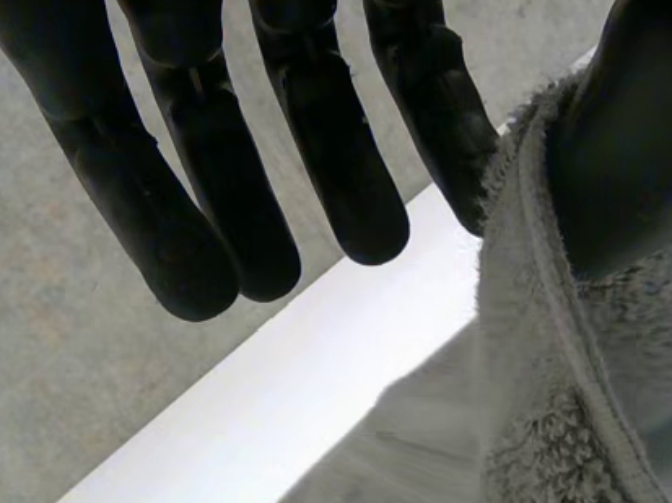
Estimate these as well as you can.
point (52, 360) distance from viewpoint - 26.4 in
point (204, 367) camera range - 28.9 in
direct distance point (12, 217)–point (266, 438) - 13.6 in
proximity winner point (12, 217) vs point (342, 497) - point (342, 497)
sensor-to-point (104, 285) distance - 27.1 in
